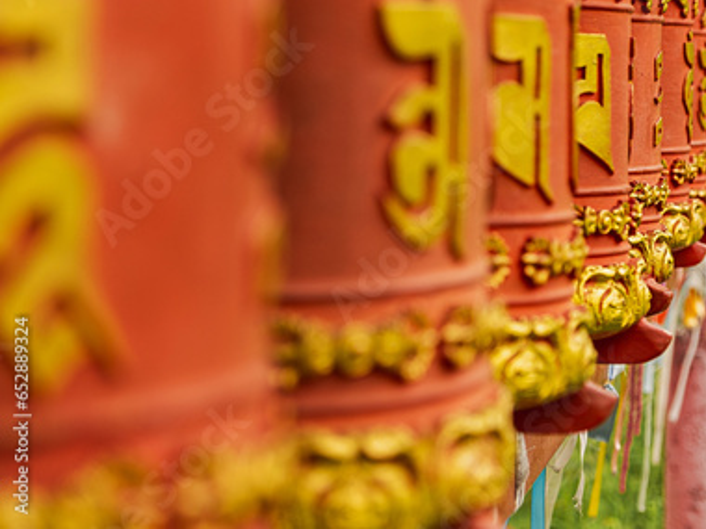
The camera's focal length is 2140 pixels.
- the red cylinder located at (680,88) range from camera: 9.6 feet
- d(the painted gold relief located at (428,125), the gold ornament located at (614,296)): 2.2 feet
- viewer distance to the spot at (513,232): 6.2 feet
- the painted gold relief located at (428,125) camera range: 5.2 feet
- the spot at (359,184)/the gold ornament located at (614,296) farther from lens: the gold ornament located at (614,296)
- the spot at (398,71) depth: 5.2 feet
